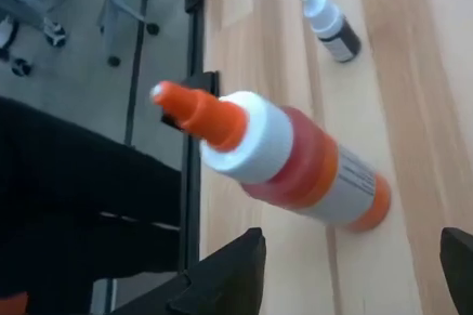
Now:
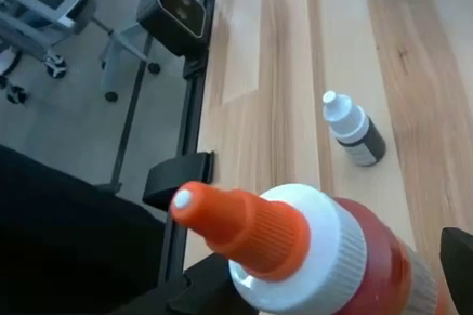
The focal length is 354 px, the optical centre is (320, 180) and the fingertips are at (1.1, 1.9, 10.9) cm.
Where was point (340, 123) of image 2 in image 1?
[317, 18]
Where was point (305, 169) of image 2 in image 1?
[296, 74]
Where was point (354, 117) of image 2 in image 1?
[329, 12]
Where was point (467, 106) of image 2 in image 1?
[427, 1]
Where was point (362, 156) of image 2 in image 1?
[339, 51]
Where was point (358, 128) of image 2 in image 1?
[333, 23]
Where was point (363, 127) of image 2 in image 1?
[337, 22]
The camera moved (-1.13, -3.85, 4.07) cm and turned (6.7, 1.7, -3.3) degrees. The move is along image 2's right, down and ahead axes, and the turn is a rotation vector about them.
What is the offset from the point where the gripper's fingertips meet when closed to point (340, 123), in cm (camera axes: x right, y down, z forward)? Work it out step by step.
Same point in image 1: (317, 18)
Lens distortion: small
Corrected for the turn = (317, 18) rotated by (-6.7, -1.7, 3.3) degrees = (315, 65)
Disparity in y = 65 - 123 = -58 px
Pixels from centre = 65 - 180 = -115 px
Depth = (focal length · move down - pixels from centre · move ahead) / disparity = (354 · (-3.85) - (-115) · 4.07) / (-58) = (-1362.9 - (-468.05)) / (-58) = -894.85 / (-58) = 15.4 cm
Right of the camera = (x - centre x) · depth / focal length = (340 - 320) · 15.4 / 354 = 0.9 cm
Down from the camera = (y - centre y) · depth / focal length = (123 - 180) · 15.4 / 354 = -2.5 cm
Offset = (right, down, depth) - fingertips = (0.9, -2.5, 15.4) - (1.1, 1.9, 10.9) = (-0.2, -4.4, 4.5) cm
Between the fingers? no
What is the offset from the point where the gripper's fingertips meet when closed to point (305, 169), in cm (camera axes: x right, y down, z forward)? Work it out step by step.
Same point in image 1: (296, 74)
Lens distortion: small
Corrected for the turn = (296, 74) rotated by (-6.7, -1.7, 3.3) degrees = (291, 116)
Disparity in y = 116 - 169 = -53 px
Pixels from centre = 116 - 180 = -64 px
Depth = (focal length · move down - pixels from centre · move ahead) / disparity = (354 · (-3.85) - (-64) · 4.07) / (-53) = (-1362.9 - (-260.48)) / (-53) = -1102.42 / (-53) = 20.8 cm
Right of the camera = (x - centre x) · depth / focal length = (305 - 320) · 20.8 / 354 = -0.9 cm
Down from the camera = (y - centre y) · depth / focal length = (169 - 180) · 20.8 / 354 = -0.6 cm
Offset = (right, down, depth) - fingertips = (-0.9, -0.6, 20.8) - (1.1, 1.9, 10.9) = (-2.0, -2.5, 9.9) cm
Between the fingers? no
